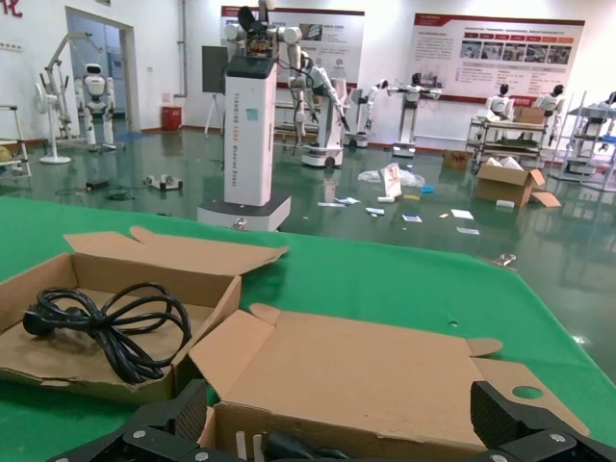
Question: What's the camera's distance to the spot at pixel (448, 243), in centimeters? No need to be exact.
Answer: The camera is 311 centimeters from the spot at pixel (448, 243).

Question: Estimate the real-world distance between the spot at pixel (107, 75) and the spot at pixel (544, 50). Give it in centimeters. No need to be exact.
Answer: approx 695 centimeters

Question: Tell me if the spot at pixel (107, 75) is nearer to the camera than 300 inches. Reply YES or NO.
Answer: YES

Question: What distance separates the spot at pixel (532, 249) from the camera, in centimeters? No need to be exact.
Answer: That's 313 centimeters.

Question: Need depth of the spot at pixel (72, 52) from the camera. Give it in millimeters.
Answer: Around 5410 millimeters.

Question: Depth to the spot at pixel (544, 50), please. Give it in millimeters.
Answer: It's 5854 millimeters away.

